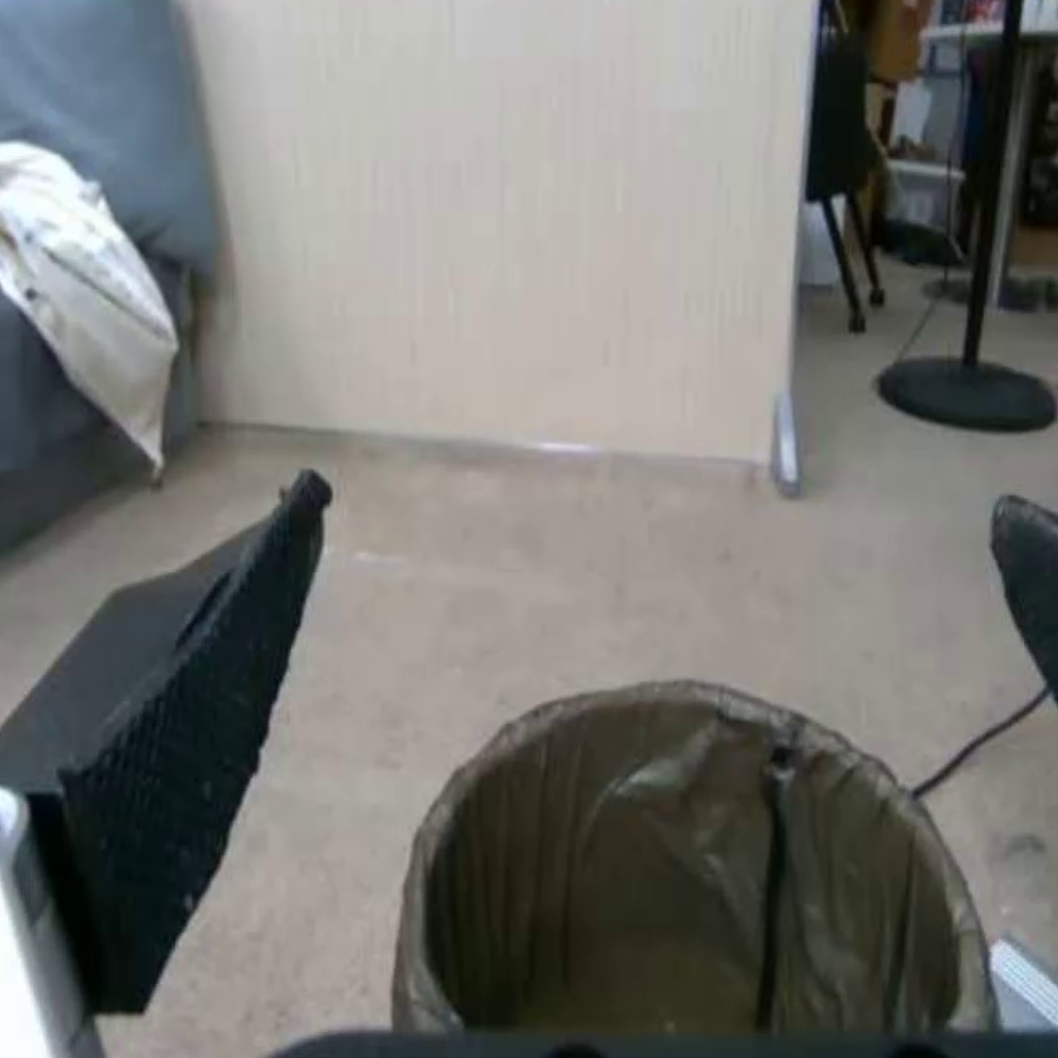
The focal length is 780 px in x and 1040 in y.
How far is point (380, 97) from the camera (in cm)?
136.7
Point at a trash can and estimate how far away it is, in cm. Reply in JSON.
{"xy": [661, 857], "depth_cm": 45.8}
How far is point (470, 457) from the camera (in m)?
1.449
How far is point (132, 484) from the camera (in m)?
1.326
